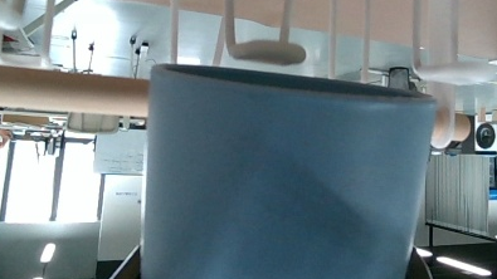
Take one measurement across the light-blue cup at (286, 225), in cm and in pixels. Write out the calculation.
True size ≈ 6.4 cm
Endpoints: (142, 217), (414, 233)
Size in the image = √((414 - 142)² + (233 - 217)²) = 272 px
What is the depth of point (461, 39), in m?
0.75
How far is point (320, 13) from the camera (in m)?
0.63
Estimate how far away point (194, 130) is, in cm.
10.0
